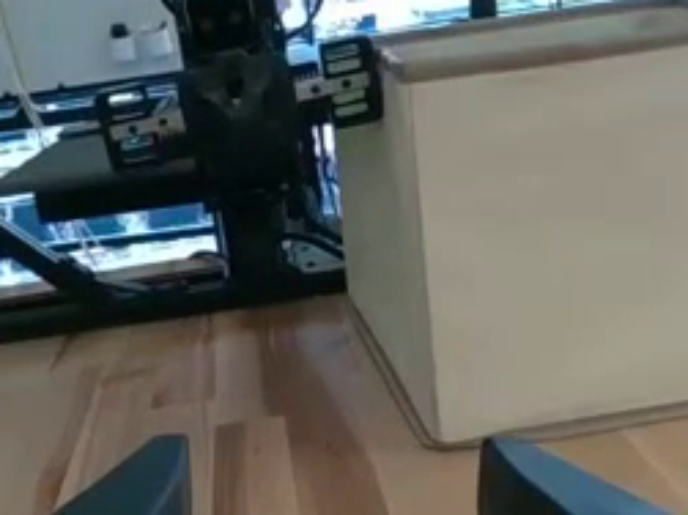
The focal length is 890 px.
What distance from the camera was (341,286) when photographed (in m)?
0.78

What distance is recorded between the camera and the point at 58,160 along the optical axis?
1.40 meters

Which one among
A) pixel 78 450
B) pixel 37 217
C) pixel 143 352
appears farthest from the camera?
pixel 37 217

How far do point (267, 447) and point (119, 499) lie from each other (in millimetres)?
450

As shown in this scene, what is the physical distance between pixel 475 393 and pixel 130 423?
23.1 cm

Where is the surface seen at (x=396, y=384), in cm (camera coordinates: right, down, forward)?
(3.3, 8.4, 58.5)

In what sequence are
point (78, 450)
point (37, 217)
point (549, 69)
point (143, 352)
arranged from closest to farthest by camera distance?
point (549, 69) → point (78, 450) → point (143, 352) → point (37, 217)

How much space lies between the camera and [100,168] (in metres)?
1.25

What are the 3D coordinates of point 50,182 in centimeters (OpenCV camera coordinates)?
(-41.1, -10.5, 122.1)

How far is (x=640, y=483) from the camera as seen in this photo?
17.38 inches

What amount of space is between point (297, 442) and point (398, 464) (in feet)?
0.23

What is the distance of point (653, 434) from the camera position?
0.49m

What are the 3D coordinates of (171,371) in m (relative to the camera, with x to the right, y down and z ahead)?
(-0.130, 0.086, 0.655)

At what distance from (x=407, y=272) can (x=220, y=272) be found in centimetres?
34.9

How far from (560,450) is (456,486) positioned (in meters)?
0.07

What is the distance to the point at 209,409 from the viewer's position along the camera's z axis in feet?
1.91

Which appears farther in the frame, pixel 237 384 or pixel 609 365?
pixel 237 384

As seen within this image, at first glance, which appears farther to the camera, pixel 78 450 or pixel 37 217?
pixel 37 217

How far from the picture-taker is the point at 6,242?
0.75 metres

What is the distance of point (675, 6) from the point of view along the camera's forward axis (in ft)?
2.40

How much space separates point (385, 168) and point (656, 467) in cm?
21.4

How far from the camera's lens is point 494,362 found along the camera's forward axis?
0.48 m
